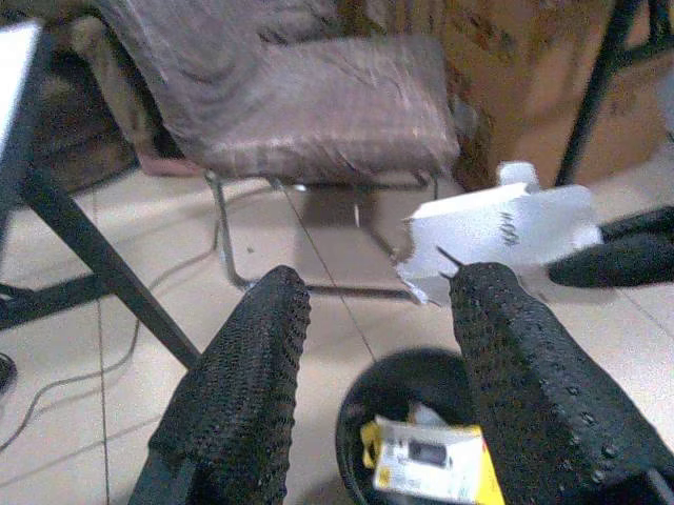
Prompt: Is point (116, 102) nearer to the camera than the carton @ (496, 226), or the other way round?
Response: The carton @ (496, 226)

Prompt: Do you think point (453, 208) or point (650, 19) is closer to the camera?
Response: Point (453, 208)

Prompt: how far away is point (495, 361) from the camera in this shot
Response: About 0.07 m

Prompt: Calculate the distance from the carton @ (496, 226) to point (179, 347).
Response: About 0.47 m

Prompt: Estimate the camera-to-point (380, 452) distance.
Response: About 0.60 m

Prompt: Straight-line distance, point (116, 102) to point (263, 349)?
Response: About 1.18 m

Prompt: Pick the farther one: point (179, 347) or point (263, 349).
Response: Point (179, 347)

